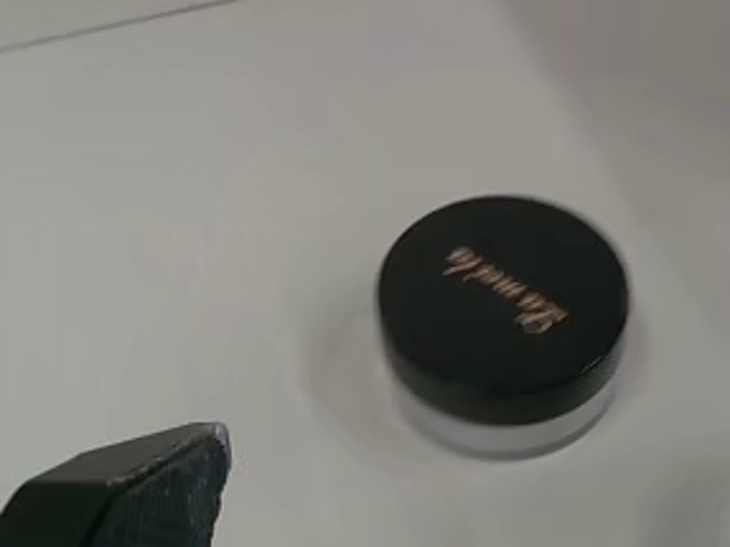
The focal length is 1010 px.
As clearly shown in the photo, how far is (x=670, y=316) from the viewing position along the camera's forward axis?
22.6cm

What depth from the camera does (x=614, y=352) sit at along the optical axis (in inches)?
7.55

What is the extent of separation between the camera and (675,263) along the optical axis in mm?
236

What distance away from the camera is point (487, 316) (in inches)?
7.83

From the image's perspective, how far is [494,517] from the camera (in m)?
0.20

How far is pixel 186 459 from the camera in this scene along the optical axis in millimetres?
90

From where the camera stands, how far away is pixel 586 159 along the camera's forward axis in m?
0.26

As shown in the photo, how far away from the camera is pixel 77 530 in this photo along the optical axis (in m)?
0.07

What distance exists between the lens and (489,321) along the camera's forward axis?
0.650 ft
